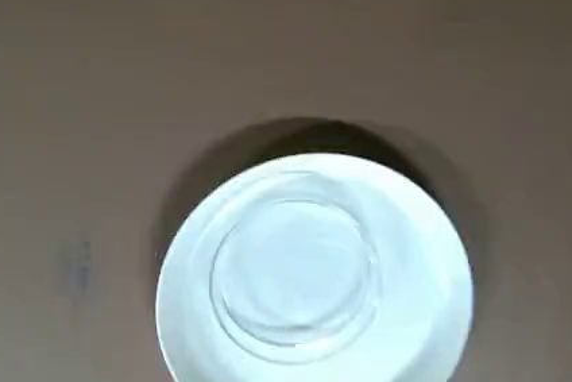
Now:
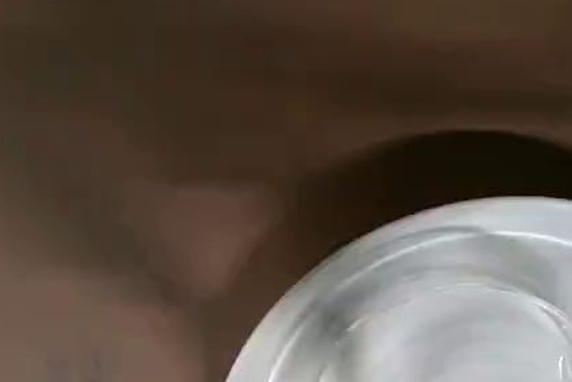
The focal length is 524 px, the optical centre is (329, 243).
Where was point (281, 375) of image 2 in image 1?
[199, 250]
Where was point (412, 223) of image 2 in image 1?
[270, 167]
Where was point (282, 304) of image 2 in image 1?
[199, 209]
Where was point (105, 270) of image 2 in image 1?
[95, 190]
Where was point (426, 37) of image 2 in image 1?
[280, 65]
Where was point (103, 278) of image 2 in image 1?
[93, 194]
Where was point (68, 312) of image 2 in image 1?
[71, 214]
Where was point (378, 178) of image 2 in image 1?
[253, 142]
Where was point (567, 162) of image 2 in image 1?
[356, 137]
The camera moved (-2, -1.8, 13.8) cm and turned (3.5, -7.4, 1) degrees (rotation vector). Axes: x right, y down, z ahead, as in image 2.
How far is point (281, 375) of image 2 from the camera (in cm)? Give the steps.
In image 1: (199, 250)
Lens distortion: small
With the camera's turn undone = (199, 250) rotated by (-3.5, 7.4, -1) degrees = (269, 283)
Parallax in y = 283 − 375 = -92 px
Pixels from centre = 283 − 243 = 40 px
Depth = (focal length × move down − pixels from centre × move ahead) / parallax = (524 × (-1.8) − 40 × 13.8) / (-92) = (-943.2 − 552) / (-92) = -1495.2 / (-92) = 16.3 cm
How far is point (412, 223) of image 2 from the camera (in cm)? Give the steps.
In image 1: (270, 167)
Lens distortion: small
With the camera's turn undone = (270, 167) rotated by (-3.5, 7.4, -1) degrees = (337, 200)
Parallax in x = 337 − 412 = -75 px
Pixels from centre = 337 − 329 = 8 px
Depth = (focal length × move right − pixels from centre × move ahead) / parallax = (524 × (-2) − 8 × 13.8) / (-75) = (-1048 − 110.4) / (-75) = -1158.4 / (-75) = 15.4 cm
